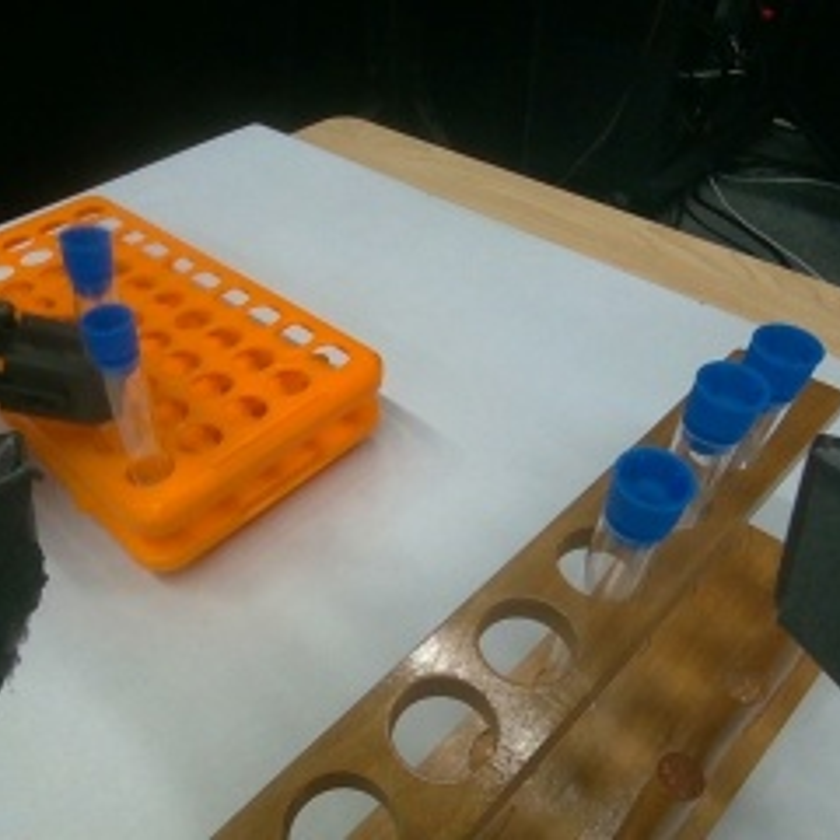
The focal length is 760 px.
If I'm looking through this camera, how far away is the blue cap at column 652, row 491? 160 millimetres
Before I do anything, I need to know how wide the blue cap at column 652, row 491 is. 16 millimetres
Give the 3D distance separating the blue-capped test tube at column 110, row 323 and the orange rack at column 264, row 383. 86 millimetres
